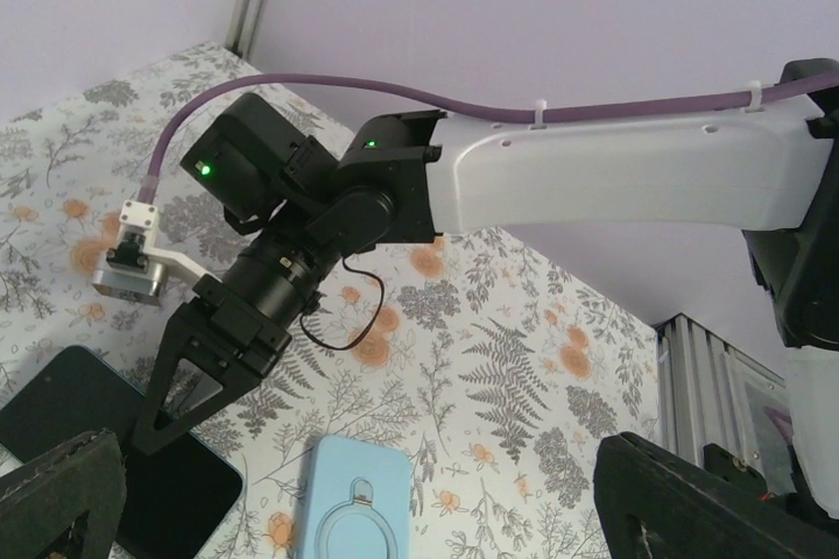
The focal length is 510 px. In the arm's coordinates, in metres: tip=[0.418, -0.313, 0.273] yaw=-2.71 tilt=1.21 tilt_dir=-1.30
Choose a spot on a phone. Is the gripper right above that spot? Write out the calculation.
Phone: pixel (78, 398)
Where the gripper would land: below the picture
Offset right in the picture ≈ -0.094 m
Offset up in the picture ≈ 0.120 m
Picture right, in the arm's axes = (cos(yaw), sin(yaw)) = (cos(-2.71), sin(-2.71)) = (-0.908, -0.418)
Picture up, in the arm's axes = (-sin(yaw), cos(yaw)) = (0.418, -0.908)
Move = offset right · picture right + offset up · picture up = -0.094 · (-0.908, -0.418) + 0.120 · (0.418, -0.908) = (0.136, -0.070) m
Target = tip + move = (0.418, -0.313) + (0.136, -0.070) = (0.554, -0.383) m
Length of the move = √(0.136² + (-0.070)²) = 0.153 m
Lined up (within 0.02 m)? 0.153 ≥ 0.02, so no
